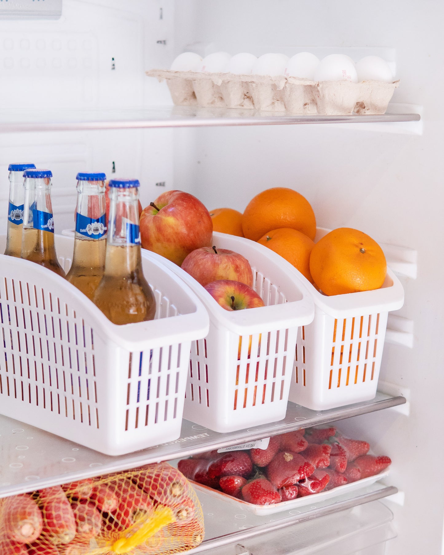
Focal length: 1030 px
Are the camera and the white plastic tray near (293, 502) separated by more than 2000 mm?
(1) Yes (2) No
2
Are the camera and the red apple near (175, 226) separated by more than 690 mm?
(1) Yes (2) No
1
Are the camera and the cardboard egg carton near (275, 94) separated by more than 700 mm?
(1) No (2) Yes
2
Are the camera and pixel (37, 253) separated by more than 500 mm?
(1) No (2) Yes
2
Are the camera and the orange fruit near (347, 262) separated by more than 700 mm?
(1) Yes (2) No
1
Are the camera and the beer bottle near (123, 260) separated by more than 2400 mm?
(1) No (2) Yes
1
